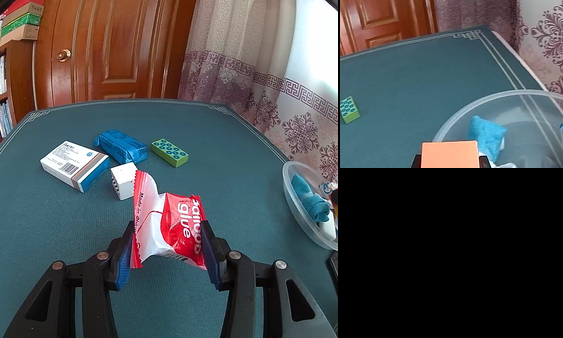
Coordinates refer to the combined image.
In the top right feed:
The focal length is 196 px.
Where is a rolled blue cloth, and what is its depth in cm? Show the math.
Location: (486, 134)
Edge pixels: (468, 130), (503, 147)
Span in the image = sqrt((503 - 468)**2 + (147 - 130)**2) = 39 px
Actual span ~ 4.2 cm
Distance from the camera = focal length * actual span / span in the image = 196 * 4.2 / 39 = 21.1 cm
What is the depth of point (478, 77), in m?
0.362
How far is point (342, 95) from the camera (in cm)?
38.4
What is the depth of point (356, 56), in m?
0.558
